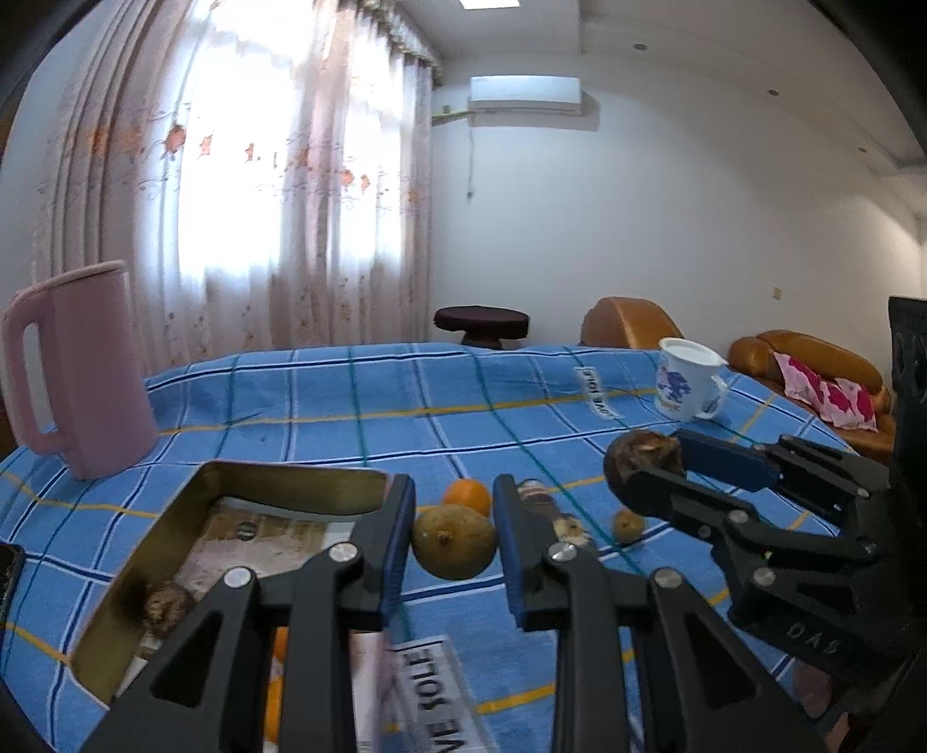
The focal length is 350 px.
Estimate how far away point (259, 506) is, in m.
0.230
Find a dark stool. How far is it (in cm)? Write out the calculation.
Position in the image: (481, 325)
Edges: (432, 320), (529, 333)
Apparent size = √((529 - 432)² + (333 - 320)²) = 98 px
Real size ≈ 59.9 cm
Distance = focal length · real size / apparent size = 350 · 59.9 / 98 = 213.9 cm
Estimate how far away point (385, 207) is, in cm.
187.7
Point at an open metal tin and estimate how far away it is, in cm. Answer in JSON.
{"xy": [290, 481], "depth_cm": 22.5}
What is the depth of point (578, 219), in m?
2.172
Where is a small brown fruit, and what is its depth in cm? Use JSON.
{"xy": [629, 525], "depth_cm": 21.6}
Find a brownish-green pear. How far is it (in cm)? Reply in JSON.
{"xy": [455, 549], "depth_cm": 9.7}
